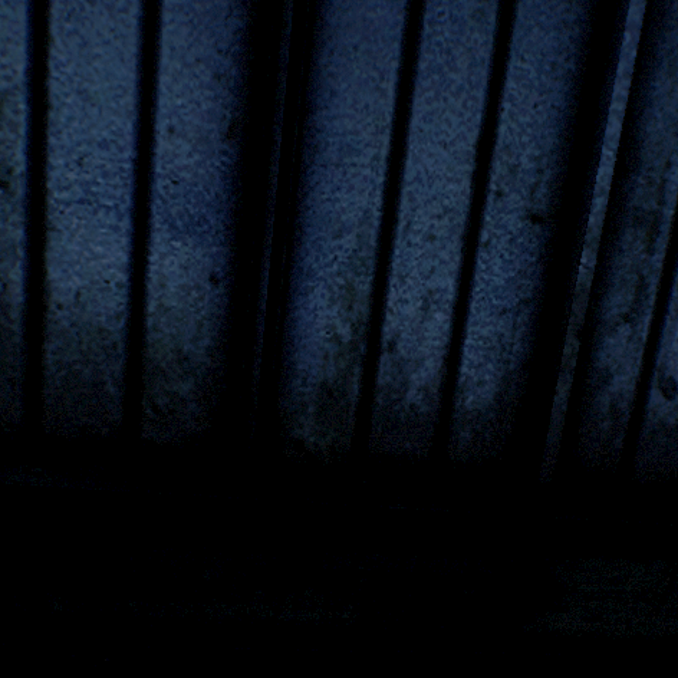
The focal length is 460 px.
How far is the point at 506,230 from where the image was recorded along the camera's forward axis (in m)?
2.09

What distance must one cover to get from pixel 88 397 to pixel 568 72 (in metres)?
2.56

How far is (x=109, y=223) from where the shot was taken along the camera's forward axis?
2019 millimetres

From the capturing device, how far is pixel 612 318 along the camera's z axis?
2164 mm

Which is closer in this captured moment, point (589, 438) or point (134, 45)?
point (134, 45)

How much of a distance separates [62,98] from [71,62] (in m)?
0.14

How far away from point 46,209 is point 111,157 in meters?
0.34

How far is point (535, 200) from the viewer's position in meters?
2.08

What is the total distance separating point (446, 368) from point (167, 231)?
1.37m

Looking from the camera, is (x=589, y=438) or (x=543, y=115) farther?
(x=589, y=438)

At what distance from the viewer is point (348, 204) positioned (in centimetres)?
205

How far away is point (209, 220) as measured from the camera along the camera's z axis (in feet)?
6.67

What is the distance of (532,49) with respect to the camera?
2.01m

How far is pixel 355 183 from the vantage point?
2041mm

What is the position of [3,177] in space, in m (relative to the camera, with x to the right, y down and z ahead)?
(-1.33, -0.64, 1.98)

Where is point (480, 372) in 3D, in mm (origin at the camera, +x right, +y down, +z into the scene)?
(690, 166, 2165)

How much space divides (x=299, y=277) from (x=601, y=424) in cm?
167

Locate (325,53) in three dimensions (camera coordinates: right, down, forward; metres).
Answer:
(-0.05, -1.18, 1.98)

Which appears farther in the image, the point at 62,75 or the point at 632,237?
the point at 632,237

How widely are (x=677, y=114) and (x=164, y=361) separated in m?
2.60

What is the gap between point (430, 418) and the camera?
85.8 inches
